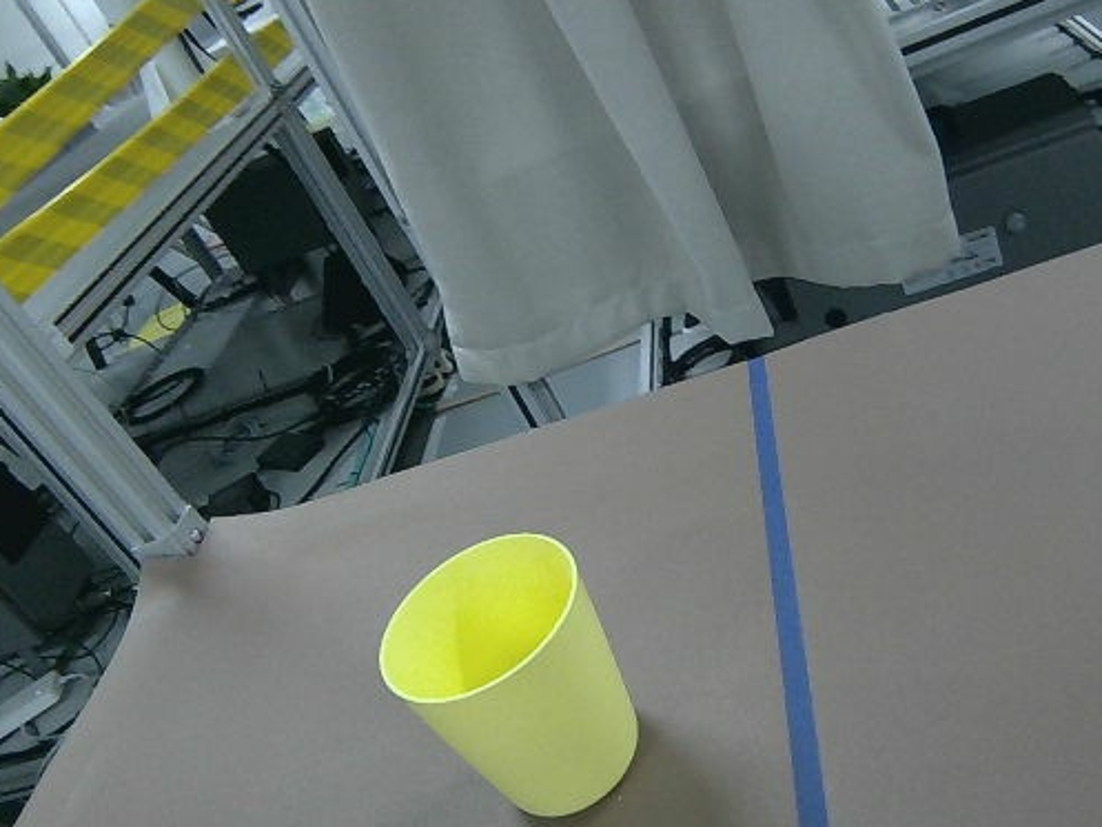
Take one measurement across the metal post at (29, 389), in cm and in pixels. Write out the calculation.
Real span ≈ 4.5 cm
Edge pixels: (2, 413), (62, 362)
Apparent span = sqrt((62 - 2)^2 + (413 - 362)^2) = 79 px
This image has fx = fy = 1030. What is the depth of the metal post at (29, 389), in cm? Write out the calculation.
Depth = focal length * real span / apparent span = 1030 * 4.5 / 79 = 58.7 cm
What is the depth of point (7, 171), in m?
1.536
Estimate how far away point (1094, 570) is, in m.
0.381
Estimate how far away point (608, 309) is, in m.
1.238
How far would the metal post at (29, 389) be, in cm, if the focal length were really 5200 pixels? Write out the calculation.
Depth = focal length * real span / apparent span = 5200 * 4.5 / 79 = 296.2 cm
